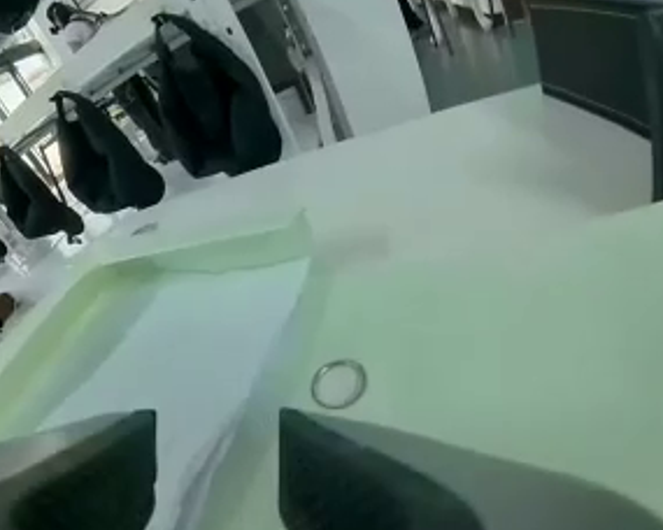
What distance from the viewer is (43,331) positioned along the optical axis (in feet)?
0.68

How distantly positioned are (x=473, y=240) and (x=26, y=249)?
1278 mm

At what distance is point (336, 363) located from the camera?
18.8 centimetres

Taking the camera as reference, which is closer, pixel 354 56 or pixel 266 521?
pixel 266 521

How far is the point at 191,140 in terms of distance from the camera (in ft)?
1.42

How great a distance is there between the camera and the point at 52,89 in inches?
16.78

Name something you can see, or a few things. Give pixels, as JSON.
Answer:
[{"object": "small ring", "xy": [336, 384]}]

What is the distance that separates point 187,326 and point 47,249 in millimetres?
1135

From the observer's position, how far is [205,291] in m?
0.24

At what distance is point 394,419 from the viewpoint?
158 mm

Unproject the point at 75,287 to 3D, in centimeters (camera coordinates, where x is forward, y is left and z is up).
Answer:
(23.5, 20.5, -2.1)

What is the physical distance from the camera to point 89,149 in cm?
46.4

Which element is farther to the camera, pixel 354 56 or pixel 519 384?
pixel 354 56

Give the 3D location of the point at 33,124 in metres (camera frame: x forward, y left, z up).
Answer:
(0.478, 0.555, 0.277)

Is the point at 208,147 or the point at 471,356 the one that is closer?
the point at 471,356

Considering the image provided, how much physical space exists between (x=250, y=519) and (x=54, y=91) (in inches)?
26.16

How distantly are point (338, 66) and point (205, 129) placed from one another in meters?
0.52

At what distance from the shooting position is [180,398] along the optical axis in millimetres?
184
